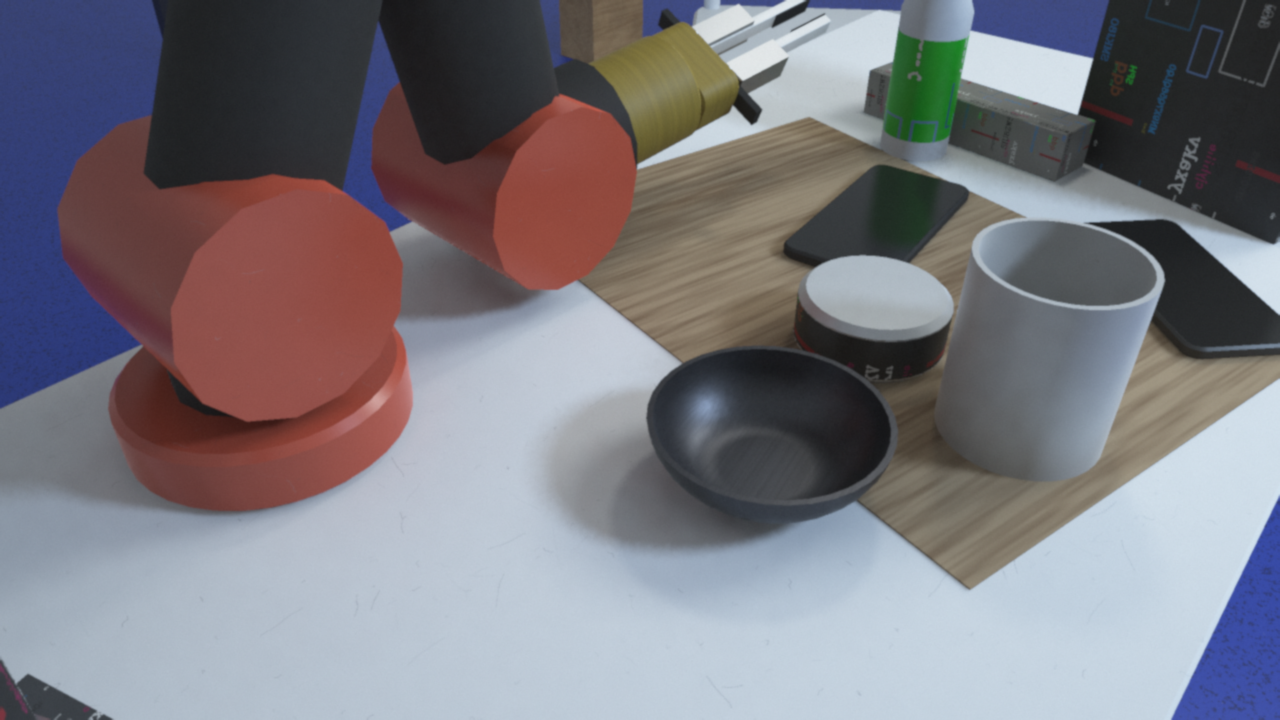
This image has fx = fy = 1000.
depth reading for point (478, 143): 526 millimetres.
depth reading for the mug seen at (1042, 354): 439 millimetres.
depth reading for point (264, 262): 406 millimetres.
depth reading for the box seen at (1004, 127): 757 millimetres.
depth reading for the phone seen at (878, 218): 677 millimetres.
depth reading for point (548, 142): 529 millimetres.
